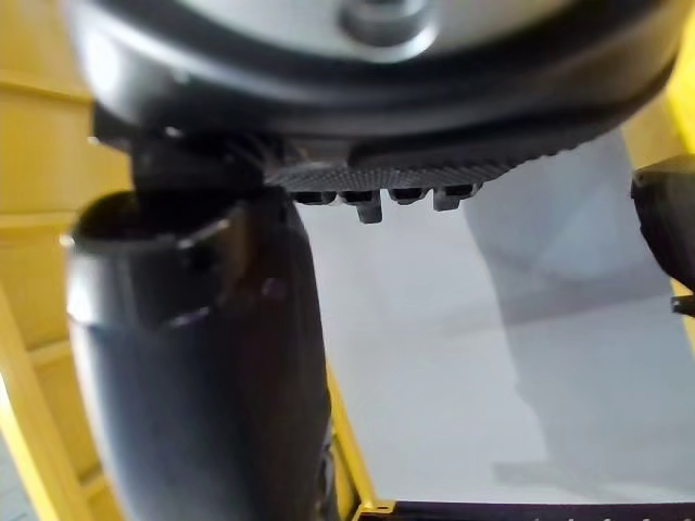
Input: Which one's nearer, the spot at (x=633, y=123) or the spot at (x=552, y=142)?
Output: spot at (x=552, y=142)
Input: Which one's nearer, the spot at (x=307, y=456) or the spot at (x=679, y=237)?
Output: spot at (x=307, y=456)
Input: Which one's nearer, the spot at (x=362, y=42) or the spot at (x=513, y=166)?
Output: spot at (x=362, y=42)
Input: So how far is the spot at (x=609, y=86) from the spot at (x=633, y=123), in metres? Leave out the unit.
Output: 0.119
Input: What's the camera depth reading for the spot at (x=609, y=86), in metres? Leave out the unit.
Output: 0.060
